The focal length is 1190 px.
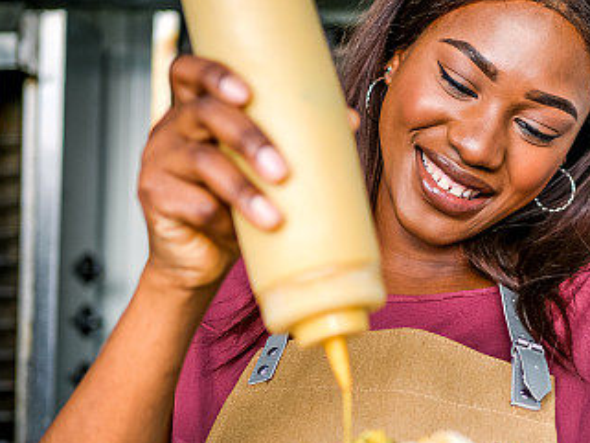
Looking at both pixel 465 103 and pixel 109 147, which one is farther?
pixel 109 147

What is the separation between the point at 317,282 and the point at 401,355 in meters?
0.48

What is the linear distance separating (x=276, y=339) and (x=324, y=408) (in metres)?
0.09

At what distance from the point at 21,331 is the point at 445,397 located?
1.44m

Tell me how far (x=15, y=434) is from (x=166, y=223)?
68.2 inches

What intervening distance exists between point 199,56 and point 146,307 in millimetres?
199

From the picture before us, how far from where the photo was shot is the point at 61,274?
99.4 inches

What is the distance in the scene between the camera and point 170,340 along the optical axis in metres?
0.94

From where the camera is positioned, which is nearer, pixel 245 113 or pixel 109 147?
pixel 245 113

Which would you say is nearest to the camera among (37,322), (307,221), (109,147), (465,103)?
(307,221)

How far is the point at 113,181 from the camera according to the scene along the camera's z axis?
305cm

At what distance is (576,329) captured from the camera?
1.25 metres

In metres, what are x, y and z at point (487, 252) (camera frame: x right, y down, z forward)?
(0.22, 0.04, 1.36)

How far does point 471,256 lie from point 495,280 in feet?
0.13

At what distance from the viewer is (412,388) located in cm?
125

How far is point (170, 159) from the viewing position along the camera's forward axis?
2.85ft

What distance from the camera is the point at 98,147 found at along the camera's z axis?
2.98 m

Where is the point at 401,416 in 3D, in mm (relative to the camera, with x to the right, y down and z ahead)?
(111, 204, 1236)

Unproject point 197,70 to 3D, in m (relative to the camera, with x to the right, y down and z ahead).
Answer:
(-0.07, -0.11, 0.85)

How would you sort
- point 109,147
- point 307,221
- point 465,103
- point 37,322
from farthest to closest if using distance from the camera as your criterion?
1. point 109,147
2. point 37,322
3. point 465,103
4. point 307,221

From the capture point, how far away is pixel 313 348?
1341 mm

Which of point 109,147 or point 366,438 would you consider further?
point 109,147

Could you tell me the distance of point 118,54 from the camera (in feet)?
10.1
